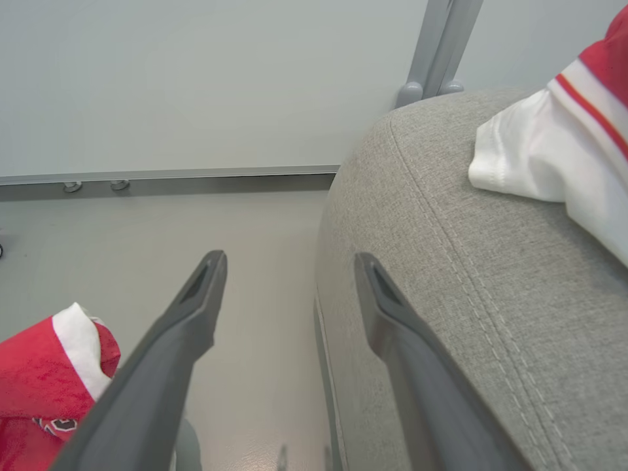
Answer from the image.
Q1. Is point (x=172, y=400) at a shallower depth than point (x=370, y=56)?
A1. Yes.

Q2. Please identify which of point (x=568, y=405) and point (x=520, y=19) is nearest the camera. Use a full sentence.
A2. Of point (x=568, y=405) and point (x=520, y=19), the shallower in depth is point (x=568, y=405).

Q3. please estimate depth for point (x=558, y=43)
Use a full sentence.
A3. The scene depth at point (x=558, y=43) is 51.7 centimeters.

